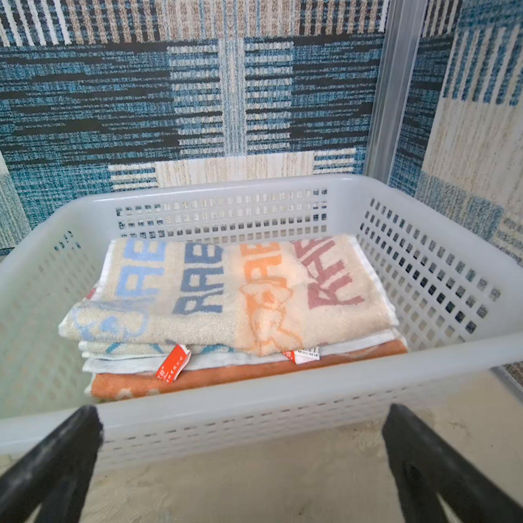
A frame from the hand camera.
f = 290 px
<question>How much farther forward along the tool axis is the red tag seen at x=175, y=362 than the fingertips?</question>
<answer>98 mm.</answer>
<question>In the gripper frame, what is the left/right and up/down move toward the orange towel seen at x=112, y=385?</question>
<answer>Left 92 mm; down 86 mm.</answer>
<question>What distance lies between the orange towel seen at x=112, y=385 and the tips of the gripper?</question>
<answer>155 mm.</answer>
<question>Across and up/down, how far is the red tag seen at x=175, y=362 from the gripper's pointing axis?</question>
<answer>Left 46 mm; down 73 mm.</answer>
